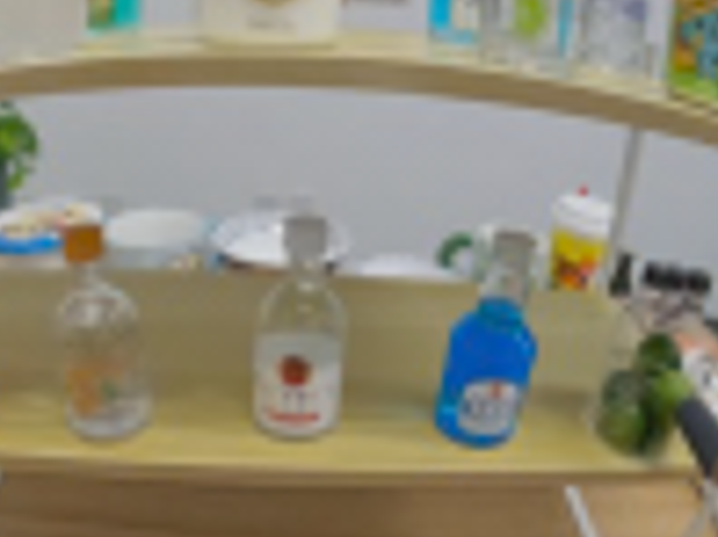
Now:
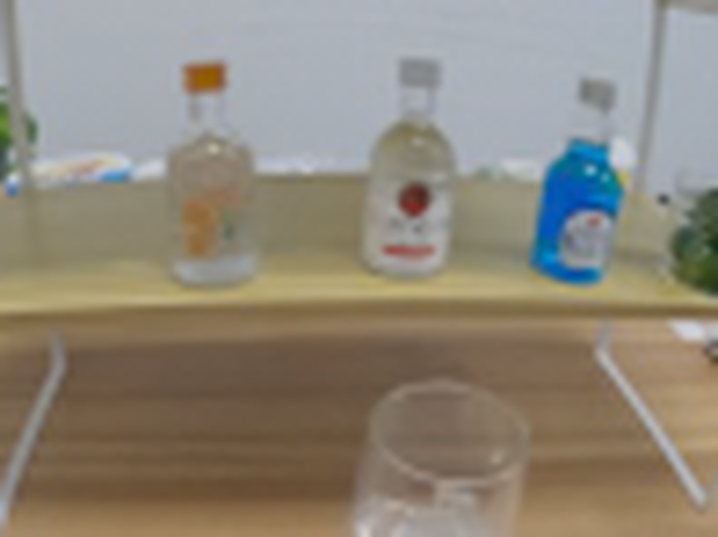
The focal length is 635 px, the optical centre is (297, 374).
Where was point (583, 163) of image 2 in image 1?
[493, 323]
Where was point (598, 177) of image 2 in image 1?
[509, 337]
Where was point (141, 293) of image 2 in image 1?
[39, 440]
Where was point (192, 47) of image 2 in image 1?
hidden
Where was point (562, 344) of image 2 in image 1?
hidden
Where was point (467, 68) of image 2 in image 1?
hidden
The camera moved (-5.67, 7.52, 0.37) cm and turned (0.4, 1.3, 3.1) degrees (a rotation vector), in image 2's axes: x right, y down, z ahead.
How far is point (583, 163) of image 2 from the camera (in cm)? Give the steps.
In image 1: (493, 323)
Lens distortion: too large to triangulate
Depth ≈ 26.0 cm
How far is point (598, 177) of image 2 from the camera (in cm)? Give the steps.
In image 1: (509, 337)
Lens distortion: too large to triangulate
Depth ≈ 25.9 cm
